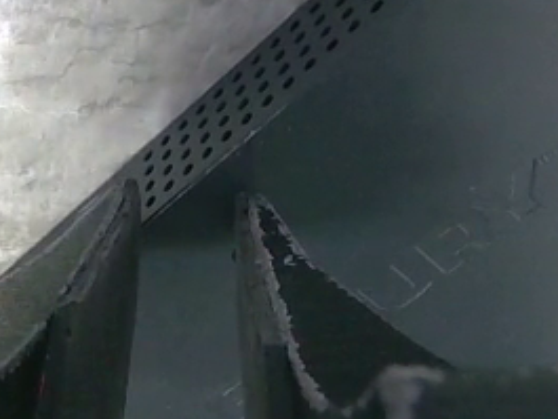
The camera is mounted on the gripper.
The distance from the camera to the point at 445,241 exceeds that to the point at 76,266 by 6cm.
The depth of the point at 257,123 is 14cm.
The difference in camera distance, the point at 304,222 minus the point at 405,22, is 2cm.
